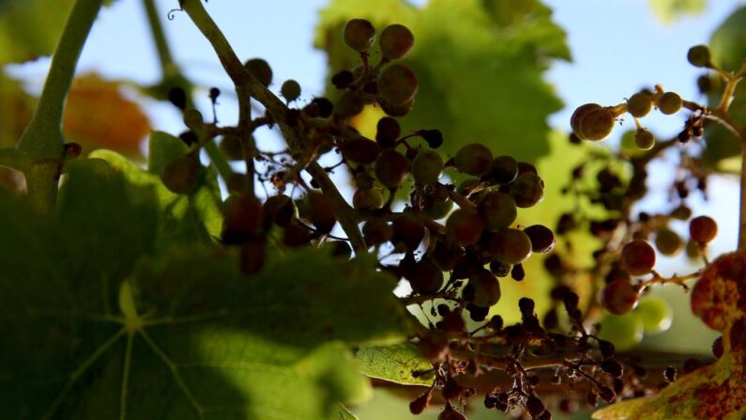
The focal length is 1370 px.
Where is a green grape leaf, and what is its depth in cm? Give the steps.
Pixel: (175, 205)
Opposite edges: (96, 150), (219, 236)
Size in the image = √((219 - 96)² + (236 - 150)²) = 150 px
Real size ≈ 5.1 cm
Distance from the camera = focal length × real size / size in the image = 1370 × 5.1 / 150 = 46.6 cm
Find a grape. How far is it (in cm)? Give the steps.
Pixel: (241, 218)
Opposite edges: (232, 242), (250, 195)
Size in the image = √((250 - 232)² + (242 - 195)²) = 50 px
Real size ≈ 1.5 cm
Distance from the camera = focal length × real size / size in the image = 1370 × 1.5 / 50 = 41.1 cm
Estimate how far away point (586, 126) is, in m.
0.49
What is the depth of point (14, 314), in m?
0.40
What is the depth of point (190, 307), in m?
0.41
